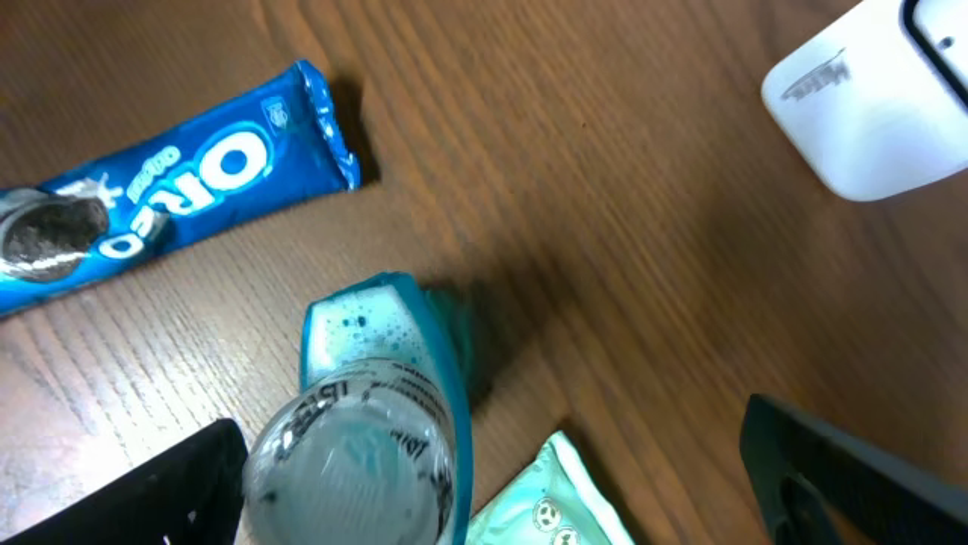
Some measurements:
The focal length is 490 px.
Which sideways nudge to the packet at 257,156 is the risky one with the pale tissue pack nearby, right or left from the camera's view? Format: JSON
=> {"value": "right"}
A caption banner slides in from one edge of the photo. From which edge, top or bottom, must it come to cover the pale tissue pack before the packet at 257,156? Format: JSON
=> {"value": "bottom"}
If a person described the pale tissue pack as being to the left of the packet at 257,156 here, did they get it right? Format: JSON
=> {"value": "no"}
